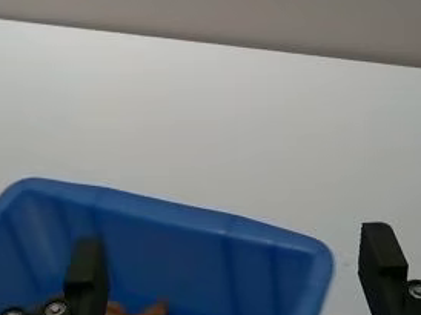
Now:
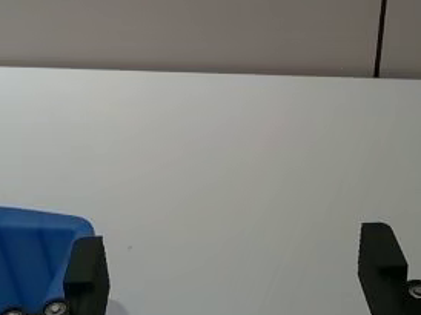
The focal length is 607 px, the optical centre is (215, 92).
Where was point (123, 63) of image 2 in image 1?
[331, 52]
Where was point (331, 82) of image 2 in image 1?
out of view
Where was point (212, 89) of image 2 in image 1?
out of view
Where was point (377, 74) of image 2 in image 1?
out of view
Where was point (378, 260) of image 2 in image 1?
on the gripper
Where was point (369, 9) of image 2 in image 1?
out of view
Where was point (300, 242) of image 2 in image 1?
out of view
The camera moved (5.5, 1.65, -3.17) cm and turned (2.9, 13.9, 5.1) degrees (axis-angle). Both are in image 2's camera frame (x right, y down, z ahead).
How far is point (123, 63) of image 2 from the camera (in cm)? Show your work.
In image 1: (331, 52)
Lens distortion: small
With the camera's turn undone = (331, 52) rotated by (-2.9, -13.9, -5.1) degrees = (180, 80)
Shift in x = 180 - 123 = 57 px
Pixels from centre = 180 - 215 = -35 px
Depth = (focal length * move right - pixels from centre * move ahead) / shift = (607 * 5.5 - (-35) * (-3.17)) / 57 = (3338.5 - 110.95) / 57 = 3227.55 / 57 = 56.6 cm
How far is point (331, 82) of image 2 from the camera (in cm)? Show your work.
In image 1: out of view, so can't triangulate
Estimated depth ≈ 53.2 cm
